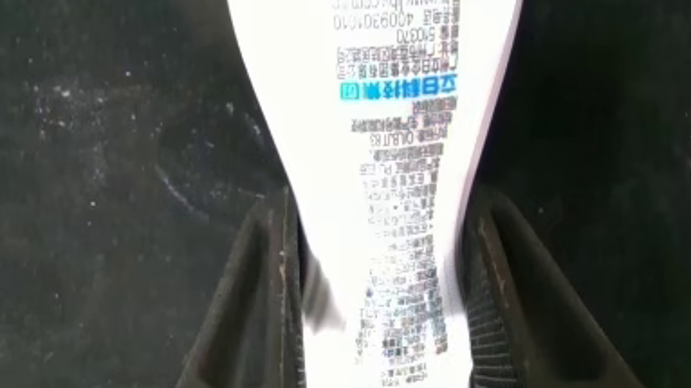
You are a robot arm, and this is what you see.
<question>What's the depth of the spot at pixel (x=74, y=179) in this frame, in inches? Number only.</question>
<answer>4.9</answer>
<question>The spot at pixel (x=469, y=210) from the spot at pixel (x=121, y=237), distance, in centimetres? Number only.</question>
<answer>7.6</answer>
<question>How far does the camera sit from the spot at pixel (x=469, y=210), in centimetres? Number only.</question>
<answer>11.0</answer>
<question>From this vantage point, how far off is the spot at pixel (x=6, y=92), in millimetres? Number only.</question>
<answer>115</answer>
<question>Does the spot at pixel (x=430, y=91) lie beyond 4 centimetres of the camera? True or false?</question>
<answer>True</answer>
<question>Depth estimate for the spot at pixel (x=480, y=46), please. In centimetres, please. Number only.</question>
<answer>9.6</answer>
